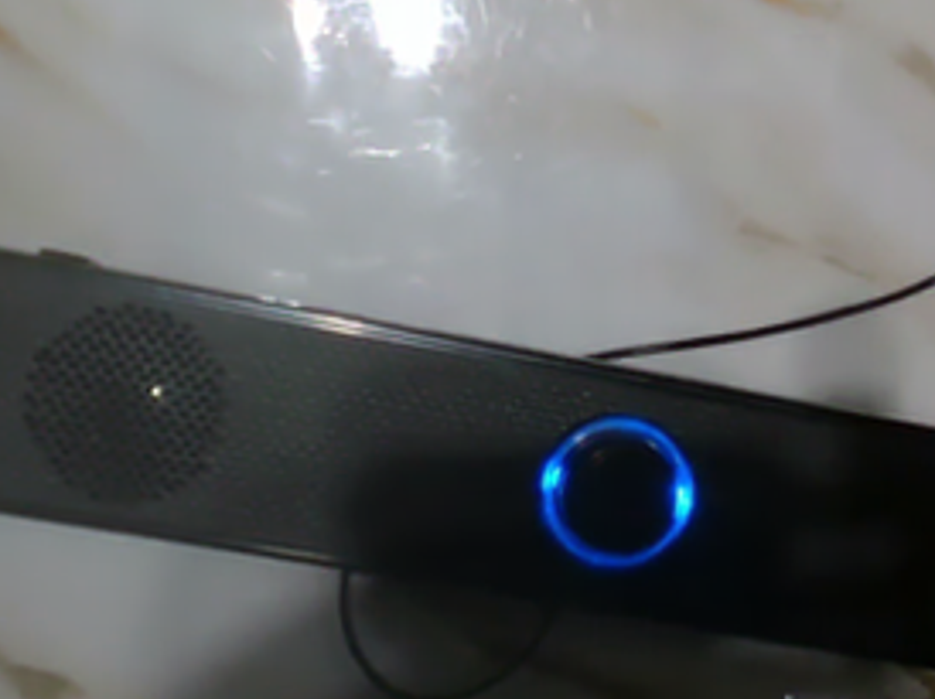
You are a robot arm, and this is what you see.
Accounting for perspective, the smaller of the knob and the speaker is the knob.
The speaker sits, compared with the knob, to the left in the photo.
